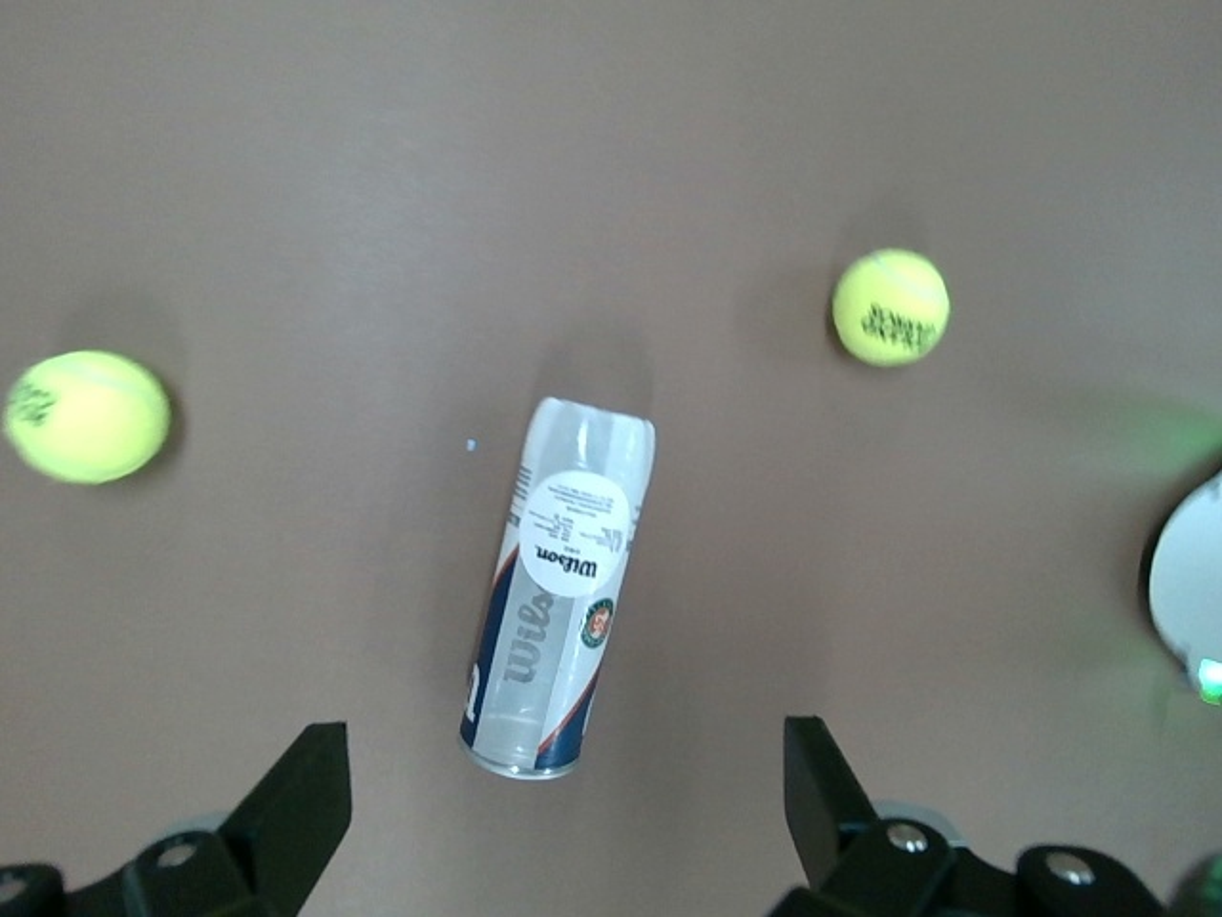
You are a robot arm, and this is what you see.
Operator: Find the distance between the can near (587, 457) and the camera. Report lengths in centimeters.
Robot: The depth is 40cm.
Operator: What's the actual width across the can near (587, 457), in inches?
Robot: My estimate is 3in.
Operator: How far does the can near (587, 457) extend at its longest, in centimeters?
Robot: 21cm.
